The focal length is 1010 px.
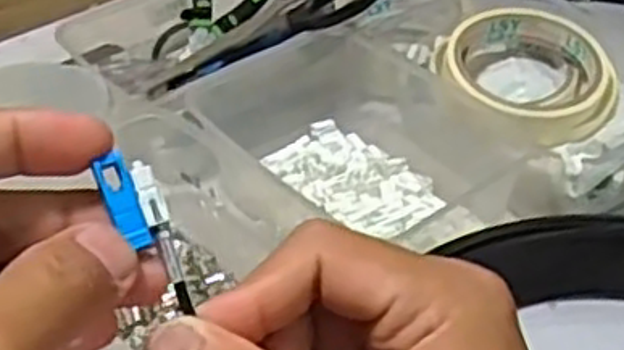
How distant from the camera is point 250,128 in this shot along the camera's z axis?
61.7cm

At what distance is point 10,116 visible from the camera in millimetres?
244

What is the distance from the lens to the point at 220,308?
0.259m

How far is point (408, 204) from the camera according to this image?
22.23 inches

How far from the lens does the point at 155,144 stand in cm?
60.2

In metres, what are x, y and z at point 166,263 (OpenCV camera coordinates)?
(-0.037, 0.023, 0.258)

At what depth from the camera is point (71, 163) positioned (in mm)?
252

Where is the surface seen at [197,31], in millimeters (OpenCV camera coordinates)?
(-74, -93, 657)

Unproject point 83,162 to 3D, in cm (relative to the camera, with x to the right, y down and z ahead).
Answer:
(-5.7, -0.3, 25.3)

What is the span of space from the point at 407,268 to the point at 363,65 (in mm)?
403

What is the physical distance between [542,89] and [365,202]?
125mm

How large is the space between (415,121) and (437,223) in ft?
0.336

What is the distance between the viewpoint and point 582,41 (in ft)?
1.909

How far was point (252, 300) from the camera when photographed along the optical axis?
0.257 metres

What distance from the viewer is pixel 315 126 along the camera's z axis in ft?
2.048
